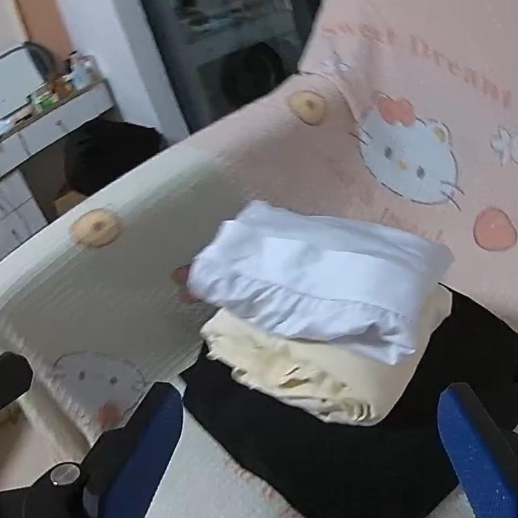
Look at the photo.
1. What is the true 3D distance from the white garment at x=350, y=283 to the red bow at x=392, y=109 in m? Digits only.
0.397
2. Depth of the red bow at x=392, y=109 from the viewer in m? Digits only.
0.581
3. How wide is the white garment at x=350, y=283 where the fingers would close on it in m? Digits only.
0.093
